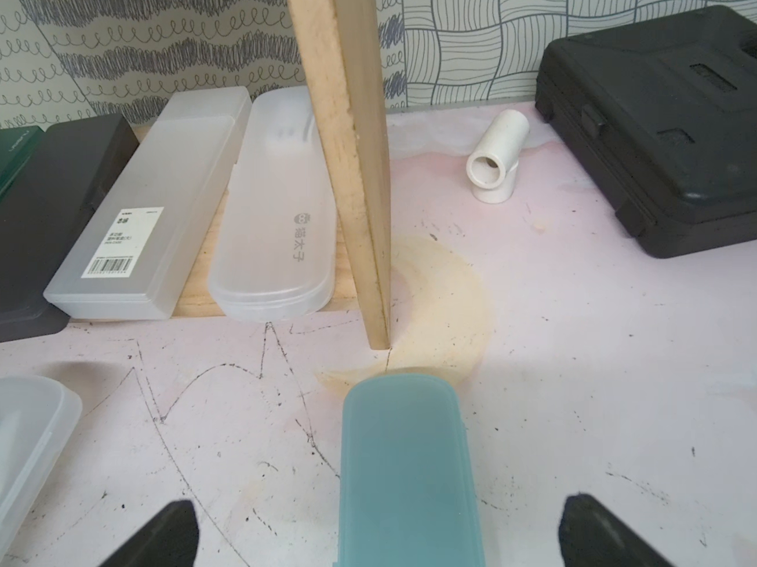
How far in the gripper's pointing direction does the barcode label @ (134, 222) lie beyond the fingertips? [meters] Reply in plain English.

The forward distance from the fingertips along the gripper's axis to the barcode label @ (134, 222) is 0.185 meters.

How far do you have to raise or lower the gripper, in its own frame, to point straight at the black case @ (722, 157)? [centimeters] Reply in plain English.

In the tool frame, the vertical correction needed to align with the black case @ (722, 157) is 4.8 centimeters up.

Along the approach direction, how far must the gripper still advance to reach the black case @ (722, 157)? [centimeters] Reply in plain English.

The forward distance from the fingertips along the gripper's axis to the black case @ (722, 157) is 21.9 centimeters.

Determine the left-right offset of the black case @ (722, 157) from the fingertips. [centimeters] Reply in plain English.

The left/right gap between the gripper fingers and the black case @ (722, 157) measures 23.7 centimeters to the right.

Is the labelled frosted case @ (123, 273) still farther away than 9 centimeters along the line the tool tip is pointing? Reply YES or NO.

YES

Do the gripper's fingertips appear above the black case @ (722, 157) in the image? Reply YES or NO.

NO.

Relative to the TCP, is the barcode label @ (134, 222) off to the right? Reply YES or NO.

NO

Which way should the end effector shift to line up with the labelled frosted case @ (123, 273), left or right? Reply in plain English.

To center on the labelled frosted case @ (123, 273), the arm must translate left.

